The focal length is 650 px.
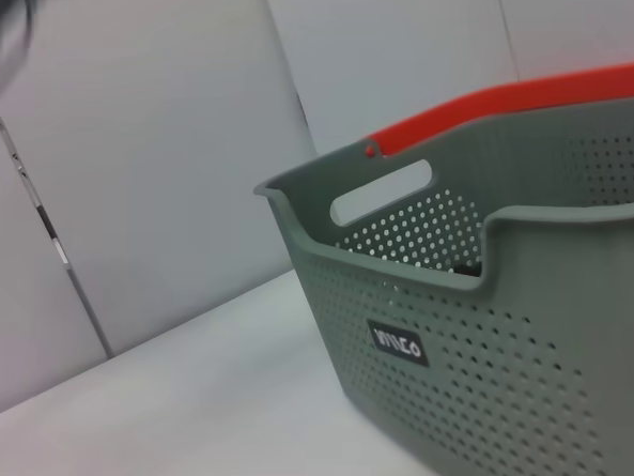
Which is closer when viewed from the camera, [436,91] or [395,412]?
[395,412]

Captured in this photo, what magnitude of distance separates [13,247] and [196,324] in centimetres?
24.3

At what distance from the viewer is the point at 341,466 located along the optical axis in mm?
468

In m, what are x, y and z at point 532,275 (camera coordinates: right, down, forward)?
(0.086, 0.015, 0.260)

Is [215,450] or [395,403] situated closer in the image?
[395,403]

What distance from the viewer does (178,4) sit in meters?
0.833

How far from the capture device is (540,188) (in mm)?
579

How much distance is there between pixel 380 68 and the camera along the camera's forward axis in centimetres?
74.7

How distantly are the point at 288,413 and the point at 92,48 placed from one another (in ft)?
1.686

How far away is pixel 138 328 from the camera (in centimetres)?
87.7

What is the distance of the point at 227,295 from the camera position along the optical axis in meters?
0.926

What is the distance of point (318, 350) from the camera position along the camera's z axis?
2.179ft

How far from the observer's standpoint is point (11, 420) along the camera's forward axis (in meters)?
0.764

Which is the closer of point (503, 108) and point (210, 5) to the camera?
point (503, 108)

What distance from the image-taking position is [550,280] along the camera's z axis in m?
0.255

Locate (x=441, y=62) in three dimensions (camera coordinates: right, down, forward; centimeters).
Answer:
(12.6, -17.9, 66.3)

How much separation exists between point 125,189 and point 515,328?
0.658 metres

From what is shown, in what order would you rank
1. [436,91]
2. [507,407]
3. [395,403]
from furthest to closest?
1. [436,91]
2. [395,403]
3. [507,407]

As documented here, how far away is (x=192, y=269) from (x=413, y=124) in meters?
0.431

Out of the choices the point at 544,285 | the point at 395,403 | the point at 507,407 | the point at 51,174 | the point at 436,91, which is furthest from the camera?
the point at 51,174

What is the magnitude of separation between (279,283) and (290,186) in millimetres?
393

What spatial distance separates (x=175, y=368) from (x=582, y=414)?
54.7 cm

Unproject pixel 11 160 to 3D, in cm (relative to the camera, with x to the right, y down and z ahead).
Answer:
(-36.5, -9.2, 77.9)
